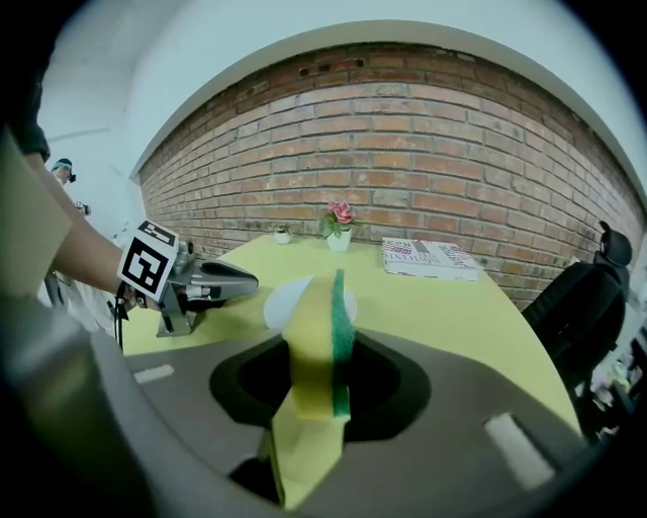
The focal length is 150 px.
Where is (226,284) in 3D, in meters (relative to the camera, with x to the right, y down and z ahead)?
(-0.152, 0.048, 0.209)

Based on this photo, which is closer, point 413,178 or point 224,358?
point 224,358

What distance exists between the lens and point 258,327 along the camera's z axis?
0.685 ft

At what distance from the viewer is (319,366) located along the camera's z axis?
0.073 meters

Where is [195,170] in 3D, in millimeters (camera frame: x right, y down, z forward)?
(-734, -474, 645)

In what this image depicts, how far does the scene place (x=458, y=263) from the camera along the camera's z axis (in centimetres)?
29.7

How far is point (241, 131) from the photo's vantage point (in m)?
0.487

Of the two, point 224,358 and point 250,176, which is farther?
point 250,176

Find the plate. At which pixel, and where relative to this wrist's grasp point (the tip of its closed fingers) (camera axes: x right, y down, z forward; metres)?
[281, 303], offset (-0.068, 0.032, 0.144)

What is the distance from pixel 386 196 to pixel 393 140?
6.89 inches

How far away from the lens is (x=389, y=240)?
1.464 feet

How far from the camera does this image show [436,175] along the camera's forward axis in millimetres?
365

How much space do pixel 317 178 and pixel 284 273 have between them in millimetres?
338

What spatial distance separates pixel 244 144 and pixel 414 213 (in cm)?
70.6

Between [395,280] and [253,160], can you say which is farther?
[253,160]

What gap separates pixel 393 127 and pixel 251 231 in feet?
2.255

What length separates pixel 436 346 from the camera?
0.164 metres

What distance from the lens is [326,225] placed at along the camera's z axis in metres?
0.406

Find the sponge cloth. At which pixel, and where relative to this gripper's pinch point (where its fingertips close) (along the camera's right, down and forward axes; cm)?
[318, 345], offset (0.4, -0.3, -3.1)
